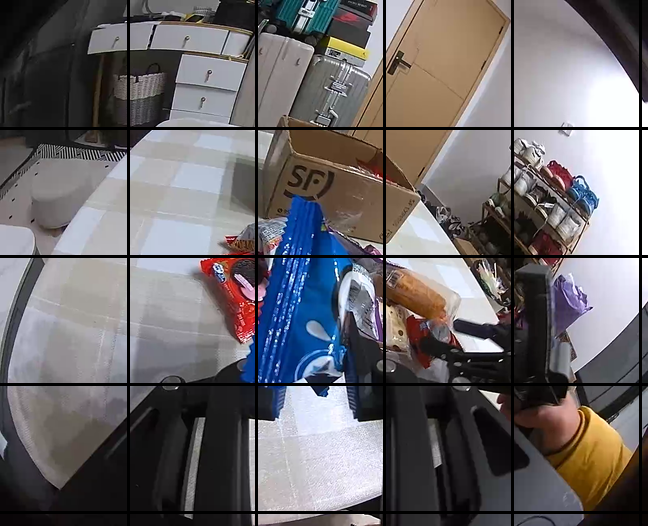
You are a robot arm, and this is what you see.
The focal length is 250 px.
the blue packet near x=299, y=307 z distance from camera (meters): 0.084
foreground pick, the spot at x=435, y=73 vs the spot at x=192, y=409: spot at x=192, y=409
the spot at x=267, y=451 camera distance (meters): 0.144
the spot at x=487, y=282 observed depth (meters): 0.870
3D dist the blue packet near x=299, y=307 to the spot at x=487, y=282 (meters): 1.074
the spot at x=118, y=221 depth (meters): 0.225
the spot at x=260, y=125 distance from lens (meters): 1.221
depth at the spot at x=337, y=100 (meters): 1.185
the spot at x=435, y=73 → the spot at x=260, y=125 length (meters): 1.622
